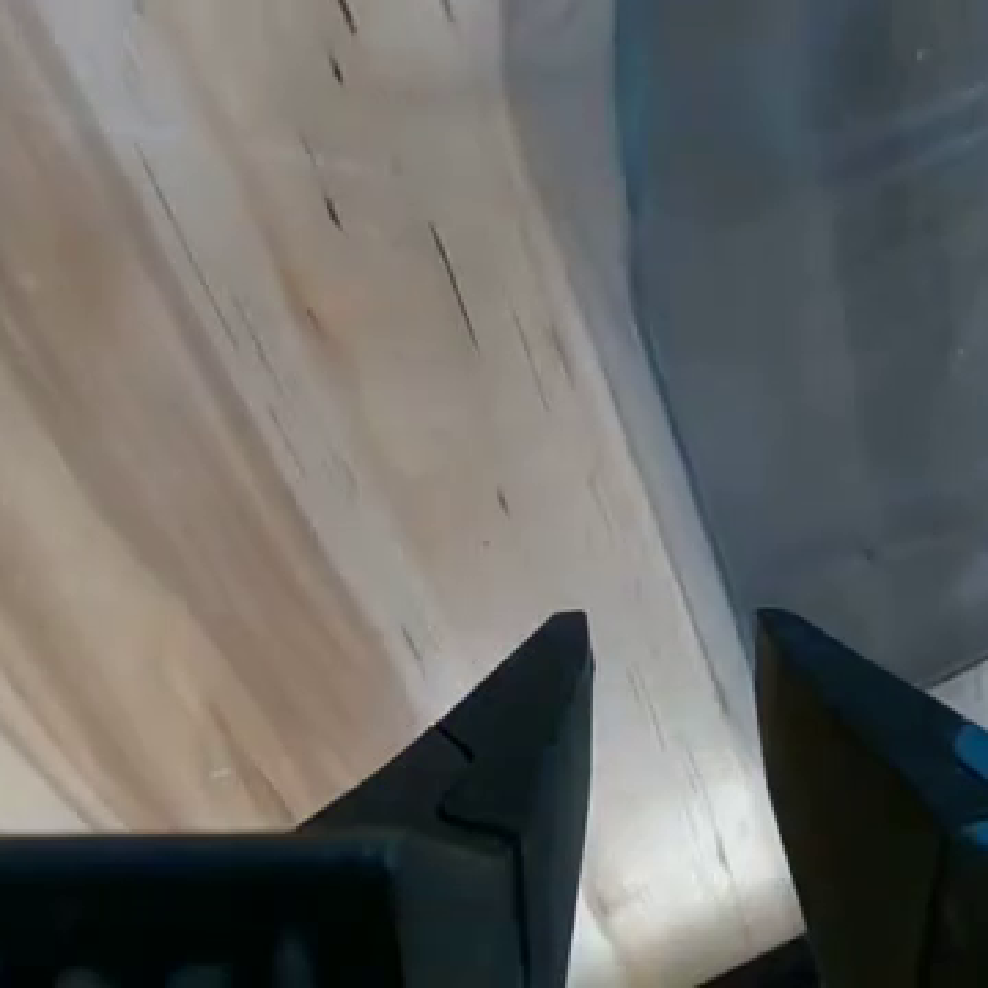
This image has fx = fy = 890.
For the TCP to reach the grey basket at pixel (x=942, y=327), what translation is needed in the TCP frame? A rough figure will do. right: 6 cm, up: 3 cm, forward: 8 cm
